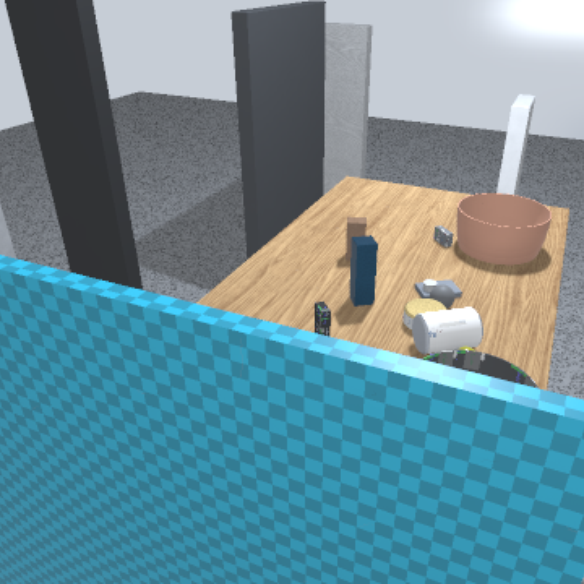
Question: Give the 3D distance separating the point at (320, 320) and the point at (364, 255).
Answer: Approx. 0.173 m

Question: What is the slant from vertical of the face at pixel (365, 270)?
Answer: Approx. 0 degrees

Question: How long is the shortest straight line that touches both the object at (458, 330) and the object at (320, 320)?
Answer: Approx. 0.153 m

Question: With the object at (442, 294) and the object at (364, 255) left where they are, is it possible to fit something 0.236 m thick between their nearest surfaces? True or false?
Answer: False

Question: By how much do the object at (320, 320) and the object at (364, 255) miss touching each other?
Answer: Approx. 0.118 m

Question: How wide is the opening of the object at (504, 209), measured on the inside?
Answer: Approx. 0.215 m

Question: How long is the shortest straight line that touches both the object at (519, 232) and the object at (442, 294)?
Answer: Approx. 0.219 m

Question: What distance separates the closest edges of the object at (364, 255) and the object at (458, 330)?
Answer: Approx. 0.139 m

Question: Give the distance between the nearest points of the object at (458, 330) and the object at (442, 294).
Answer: Approx. 0.068 m

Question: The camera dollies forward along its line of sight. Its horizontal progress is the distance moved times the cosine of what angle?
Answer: Approx. 30 degrees

